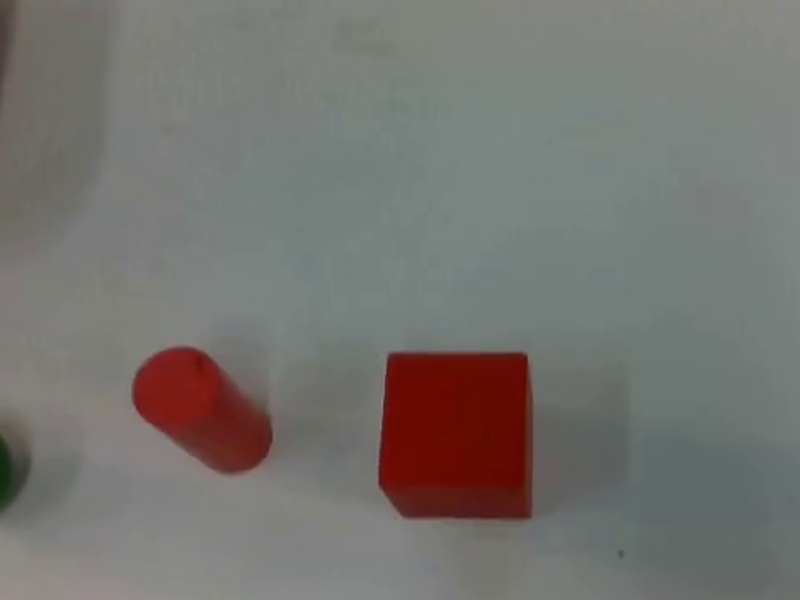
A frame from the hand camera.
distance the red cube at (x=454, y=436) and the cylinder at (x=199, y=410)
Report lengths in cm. 8.2 cm
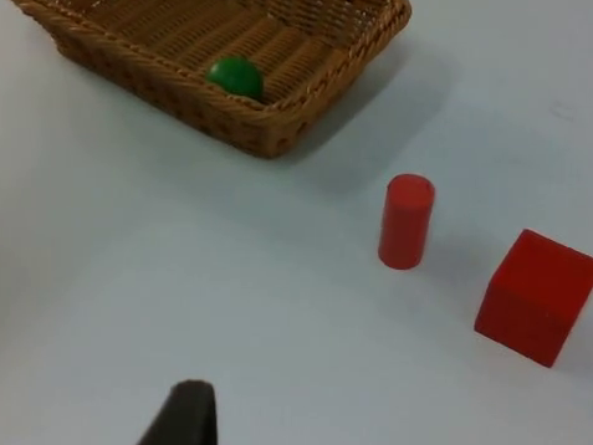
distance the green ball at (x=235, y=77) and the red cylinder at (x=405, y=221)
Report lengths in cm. 17.1 cm
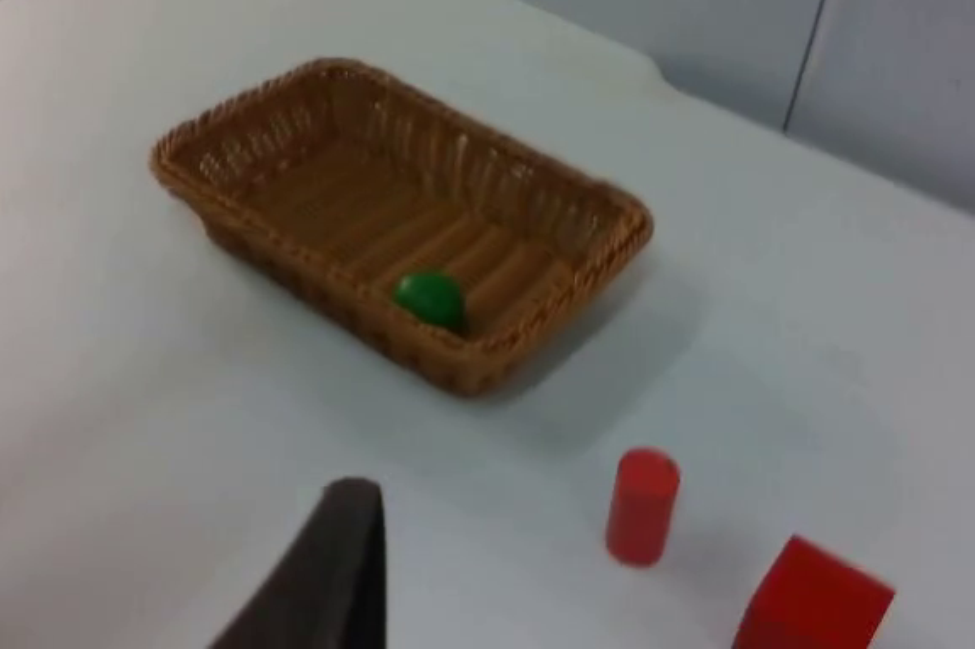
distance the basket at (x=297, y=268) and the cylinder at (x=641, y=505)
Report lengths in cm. 23.4 cm
